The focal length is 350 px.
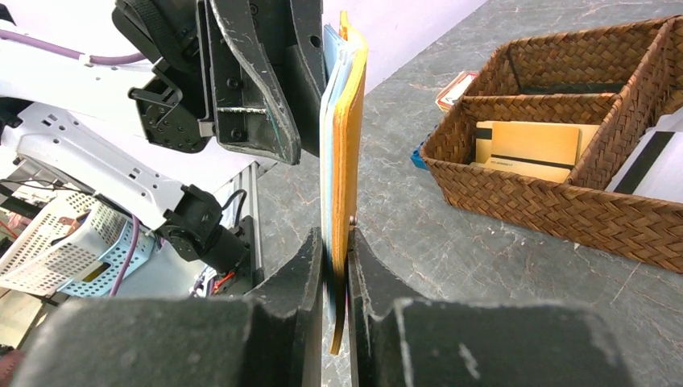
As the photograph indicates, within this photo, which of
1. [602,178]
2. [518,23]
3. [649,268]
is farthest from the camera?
[518,23]

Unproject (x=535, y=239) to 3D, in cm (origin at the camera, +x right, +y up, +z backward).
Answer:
(17.9, -4.1, -31.7)

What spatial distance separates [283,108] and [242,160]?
0.692 m

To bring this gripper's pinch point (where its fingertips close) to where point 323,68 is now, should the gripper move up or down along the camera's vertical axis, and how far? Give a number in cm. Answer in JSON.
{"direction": "up", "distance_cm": 8.8}

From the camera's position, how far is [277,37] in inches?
8.19

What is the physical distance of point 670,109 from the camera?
31.7cm

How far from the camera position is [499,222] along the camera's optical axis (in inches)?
13.74

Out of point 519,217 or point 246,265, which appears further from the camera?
point 246,265

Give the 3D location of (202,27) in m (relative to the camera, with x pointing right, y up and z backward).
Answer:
(-0.083, 0.101, -0.210)

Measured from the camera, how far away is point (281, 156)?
0.180 metres

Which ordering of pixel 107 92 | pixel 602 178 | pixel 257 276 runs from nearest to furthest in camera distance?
pixel 602 178 → pixel 107 92 → pixel 257 276

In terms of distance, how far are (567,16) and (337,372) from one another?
0.596m

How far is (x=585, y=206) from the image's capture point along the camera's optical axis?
0.246 metres

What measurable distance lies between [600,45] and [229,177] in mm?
733

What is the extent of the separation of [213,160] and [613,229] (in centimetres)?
75.2

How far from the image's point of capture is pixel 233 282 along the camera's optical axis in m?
0.541

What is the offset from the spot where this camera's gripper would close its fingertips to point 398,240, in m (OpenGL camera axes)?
(0.071, -0.038, -0.263)

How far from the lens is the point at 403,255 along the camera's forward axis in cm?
39.4

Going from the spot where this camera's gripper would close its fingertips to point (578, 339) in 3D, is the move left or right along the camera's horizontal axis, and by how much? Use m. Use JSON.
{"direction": "right", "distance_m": 0.023}

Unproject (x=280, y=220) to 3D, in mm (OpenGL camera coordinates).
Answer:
(-101, -44, -595)

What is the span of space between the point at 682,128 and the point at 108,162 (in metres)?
0.597

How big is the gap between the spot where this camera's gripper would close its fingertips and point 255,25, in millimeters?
134

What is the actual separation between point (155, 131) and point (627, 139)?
416mm

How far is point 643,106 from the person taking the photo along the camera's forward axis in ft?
0.962

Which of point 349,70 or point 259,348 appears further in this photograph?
point 349,70

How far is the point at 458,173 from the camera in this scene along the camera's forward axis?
33.3 cm

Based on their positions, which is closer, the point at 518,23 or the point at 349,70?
the point at 349,70
